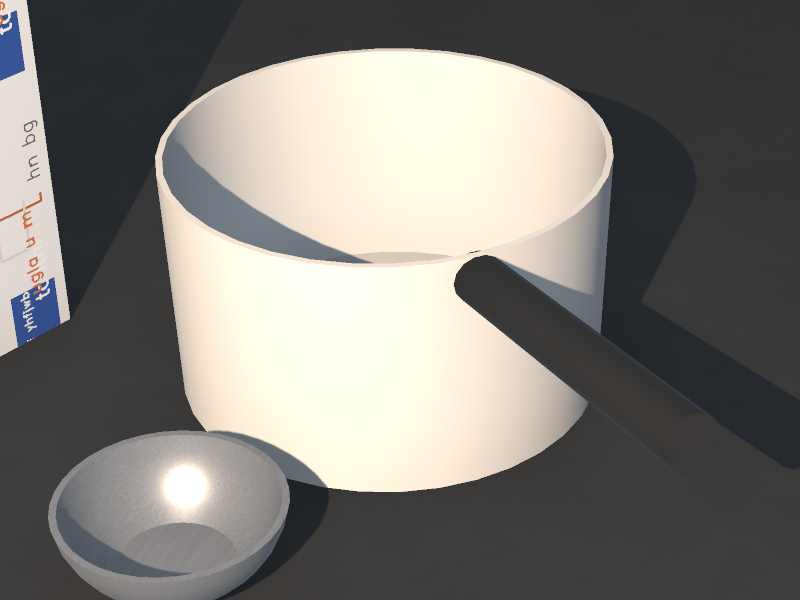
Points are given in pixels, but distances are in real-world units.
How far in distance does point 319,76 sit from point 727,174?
0.254m

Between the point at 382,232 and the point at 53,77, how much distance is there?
29.7 centimetres

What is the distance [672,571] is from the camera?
775 millimetres

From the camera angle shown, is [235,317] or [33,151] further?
[33,151]

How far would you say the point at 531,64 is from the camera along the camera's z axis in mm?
1168

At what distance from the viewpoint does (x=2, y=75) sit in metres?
0.853

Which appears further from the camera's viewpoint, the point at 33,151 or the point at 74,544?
the point at 33,151

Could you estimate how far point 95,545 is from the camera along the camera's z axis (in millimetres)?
780

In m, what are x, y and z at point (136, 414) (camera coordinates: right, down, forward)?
(-0.120, 0.052, 0.873)

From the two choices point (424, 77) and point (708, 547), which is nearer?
point (708, 547)

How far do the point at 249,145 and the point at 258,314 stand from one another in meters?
0.155

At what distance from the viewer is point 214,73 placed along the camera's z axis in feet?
3.827

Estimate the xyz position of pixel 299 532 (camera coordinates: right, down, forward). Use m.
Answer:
(-0.042, 0.097, 0.800)

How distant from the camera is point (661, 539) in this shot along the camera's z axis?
792mm

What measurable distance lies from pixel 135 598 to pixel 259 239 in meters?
0.259

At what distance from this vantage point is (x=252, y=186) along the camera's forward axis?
0.931m

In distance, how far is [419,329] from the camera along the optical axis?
2.543ft
